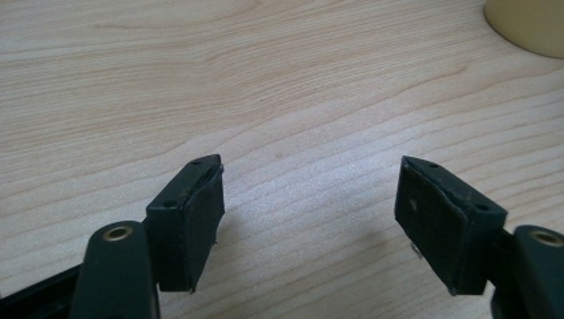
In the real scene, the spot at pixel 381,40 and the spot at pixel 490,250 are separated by 0.139 metres, point to point.
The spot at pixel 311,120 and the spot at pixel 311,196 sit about 0.039 metres from each other.
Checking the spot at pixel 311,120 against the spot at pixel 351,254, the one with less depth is the spot at pixel 351,254.
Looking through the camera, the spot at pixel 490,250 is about 0.068 metres away.
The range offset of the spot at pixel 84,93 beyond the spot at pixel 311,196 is 0.021 metres.
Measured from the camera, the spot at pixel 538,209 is 0.121 metres away.
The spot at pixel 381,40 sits 0.171 metres from the camera.
